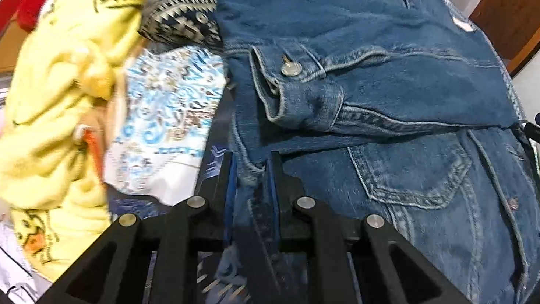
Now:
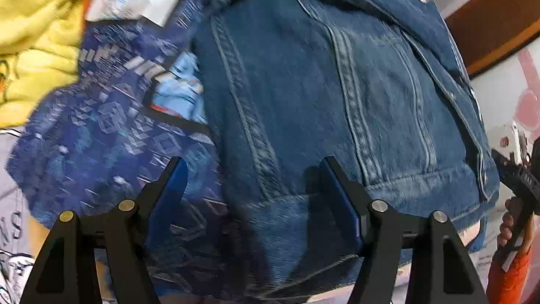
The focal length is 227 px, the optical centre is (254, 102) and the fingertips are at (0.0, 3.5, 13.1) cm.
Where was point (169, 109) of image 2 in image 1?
out of view
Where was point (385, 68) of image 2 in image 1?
[449, 244]
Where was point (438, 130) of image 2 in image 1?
[489, 274]
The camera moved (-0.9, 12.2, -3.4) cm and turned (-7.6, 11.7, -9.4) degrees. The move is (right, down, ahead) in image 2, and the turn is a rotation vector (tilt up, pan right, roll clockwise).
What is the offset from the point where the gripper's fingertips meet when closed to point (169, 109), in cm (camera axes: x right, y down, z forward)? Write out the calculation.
Match in image 1: out of view, so can't triangulate
Depth by eye ~ 14.8 cm
Right of the camera ~ -5.8 cm
Down from the camera ~ 0.5 cm
From the fingertips = (right, down, depth) - fingertips = (-5.8, 0.5, 14.8) - (0.0, 3.5, 13.1) = (-5.8, -3.0, 1.7) cm
Would closing now pinch that exact spot? no
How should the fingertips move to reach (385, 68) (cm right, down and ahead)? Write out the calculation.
Match in image 1: (449, 244)
Lens distortion: too large to triangulate
Depth by eye ~ 15.0 cm
Right of the camera ~ 10.0 cm
Down from the camera ~ -2.6 cm
From the fingertips = (right, down, depth) - fingertips = (10.0, -2.6, 15.0) - (0.0, 3.5, 13.1) = (10.0, -6.1, 1.9) cm
Would closing now pinch that exact spot? no
